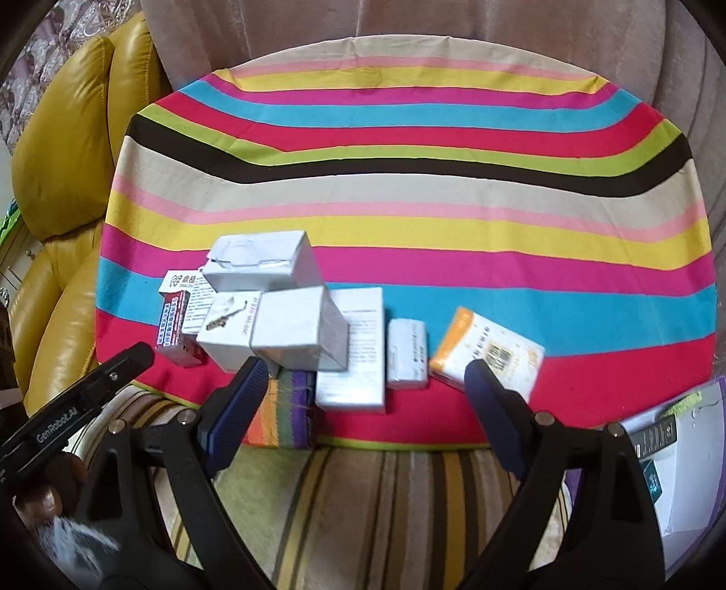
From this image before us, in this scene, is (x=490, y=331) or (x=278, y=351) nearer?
(x=278, y=351)

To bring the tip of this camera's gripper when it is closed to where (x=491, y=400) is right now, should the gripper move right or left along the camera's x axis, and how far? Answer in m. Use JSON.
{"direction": "right", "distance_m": 0.042}

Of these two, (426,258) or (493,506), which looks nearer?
(493,506)

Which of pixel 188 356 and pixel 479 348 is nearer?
pixel 479 348

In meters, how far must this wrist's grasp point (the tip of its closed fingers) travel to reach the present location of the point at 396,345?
0.054

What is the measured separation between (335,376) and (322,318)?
0.046 metres

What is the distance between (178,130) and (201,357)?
1.133ft

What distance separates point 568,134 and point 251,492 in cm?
61.5

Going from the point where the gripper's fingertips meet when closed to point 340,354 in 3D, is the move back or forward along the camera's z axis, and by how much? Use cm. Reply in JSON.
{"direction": "forward", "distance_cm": 2.7}

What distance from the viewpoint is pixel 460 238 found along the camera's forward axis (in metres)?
0.261

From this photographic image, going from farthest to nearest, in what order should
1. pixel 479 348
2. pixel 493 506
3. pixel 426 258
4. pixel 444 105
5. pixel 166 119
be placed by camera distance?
pixel 444 105
pixel 166 119
pixel 426 258
pixel 479 348
pixel 493 506

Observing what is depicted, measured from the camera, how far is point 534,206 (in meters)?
0.283

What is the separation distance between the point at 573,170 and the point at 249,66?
64.6 cm

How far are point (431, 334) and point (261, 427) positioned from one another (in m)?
0.140

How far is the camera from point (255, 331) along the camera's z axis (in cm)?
13.8

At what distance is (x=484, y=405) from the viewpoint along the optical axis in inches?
3.45

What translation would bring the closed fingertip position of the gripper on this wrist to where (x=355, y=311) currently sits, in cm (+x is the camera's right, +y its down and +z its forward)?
(-0.9, -1.8, 5.8)

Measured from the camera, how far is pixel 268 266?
14.7 centimetres

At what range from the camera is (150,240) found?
29.0cm

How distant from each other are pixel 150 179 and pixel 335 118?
0.326 metres

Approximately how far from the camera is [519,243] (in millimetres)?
251

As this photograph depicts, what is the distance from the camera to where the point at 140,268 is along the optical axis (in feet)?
0.916

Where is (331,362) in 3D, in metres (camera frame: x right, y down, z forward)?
(-0.020, 0.043, 0.149)

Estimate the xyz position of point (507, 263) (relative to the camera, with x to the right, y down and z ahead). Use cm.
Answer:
(13.3, -2.0, 24.0)

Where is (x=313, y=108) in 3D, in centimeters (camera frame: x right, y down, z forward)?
(-10.0, -32.7, 44.0)

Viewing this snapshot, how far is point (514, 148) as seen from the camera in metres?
0.360

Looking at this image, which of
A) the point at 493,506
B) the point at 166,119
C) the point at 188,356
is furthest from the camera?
the point at 166,119
